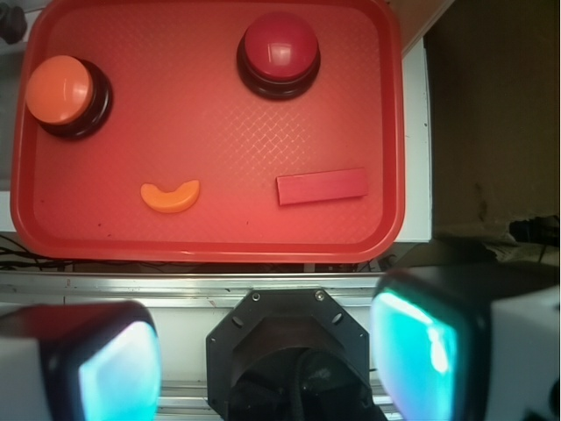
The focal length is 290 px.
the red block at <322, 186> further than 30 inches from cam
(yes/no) No.
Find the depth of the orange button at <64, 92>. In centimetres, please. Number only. 26.1
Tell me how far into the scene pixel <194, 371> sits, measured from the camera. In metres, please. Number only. 0.281
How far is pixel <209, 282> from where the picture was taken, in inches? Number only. 10.9
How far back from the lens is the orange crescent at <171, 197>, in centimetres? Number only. 28.4
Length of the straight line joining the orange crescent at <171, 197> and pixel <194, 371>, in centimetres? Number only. 17.4
